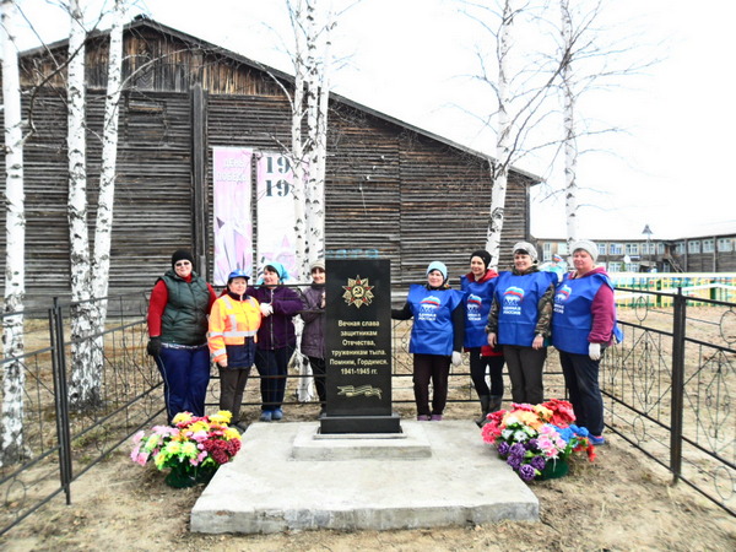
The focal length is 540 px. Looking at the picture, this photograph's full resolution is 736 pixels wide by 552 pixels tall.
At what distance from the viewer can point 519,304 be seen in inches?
202

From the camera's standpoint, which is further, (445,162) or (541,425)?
(445,162)

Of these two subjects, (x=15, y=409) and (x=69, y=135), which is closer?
(x=15, y=409)

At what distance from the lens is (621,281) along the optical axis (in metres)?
22.9

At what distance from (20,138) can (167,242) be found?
9735 millimetres

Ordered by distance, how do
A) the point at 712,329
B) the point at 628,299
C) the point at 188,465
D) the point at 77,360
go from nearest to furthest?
the point at 188,465
the point at 77,360
the point at 712,329
the point at 628,299

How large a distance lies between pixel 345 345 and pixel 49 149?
12699 mm

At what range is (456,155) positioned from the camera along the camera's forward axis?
15.6 meters

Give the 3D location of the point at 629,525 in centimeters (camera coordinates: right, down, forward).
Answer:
(181, 172, 372)

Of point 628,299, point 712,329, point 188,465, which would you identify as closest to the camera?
point 188,465

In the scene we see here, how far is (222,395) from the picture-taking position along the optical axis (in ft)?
18.0

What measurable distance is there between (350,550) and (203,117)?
1333cm

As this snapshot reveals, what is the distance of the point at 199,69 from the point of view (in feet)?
47.4

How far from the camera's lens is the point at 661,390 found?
771cm

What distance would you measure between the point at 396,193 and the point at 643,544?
12862 millimetres

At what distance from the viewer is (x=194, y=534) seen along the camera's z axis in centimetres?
365

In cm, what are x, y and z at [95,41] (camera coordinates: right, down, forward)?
(-706, -608, 1393)

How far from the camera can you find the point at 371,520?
3.70 meters

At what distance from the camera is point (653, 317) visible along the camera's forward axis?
16.6 metres

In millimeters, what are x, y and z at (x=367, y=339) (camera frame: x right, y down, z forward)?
(-6, 590, 5027)

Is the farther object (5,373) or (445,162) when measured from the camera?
(445,162)

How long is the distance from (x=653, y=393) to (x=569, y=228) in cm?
304

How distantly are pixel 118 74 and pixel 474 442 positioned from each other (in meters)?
6.29
